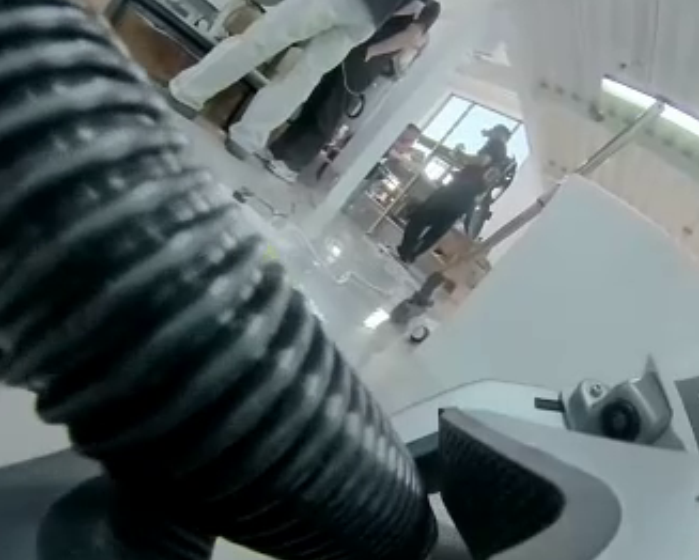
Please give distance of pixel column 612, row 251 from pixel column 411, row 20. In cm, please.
Measured in 3D, the distance from pixel column 612, row 251 to pixel column 411, row 20 is 170.9 cm.
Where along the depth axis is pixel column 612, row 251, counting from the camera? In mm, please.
From the viewpoint of this photo, pixel column 612, row 251 is 592 mm away.
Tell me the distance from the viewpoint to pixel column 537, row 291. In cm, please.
The distance between the lens and pixel column 537, row 291 is 66.5 cm.
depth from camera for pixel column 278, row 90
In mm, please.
The depth of pixel column 278, row 90 is 1302 mm.
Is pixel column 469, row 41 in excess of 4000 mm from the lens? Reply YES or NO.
NO
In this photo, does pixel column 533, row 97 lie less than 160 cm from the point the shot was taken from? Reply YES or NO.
NO
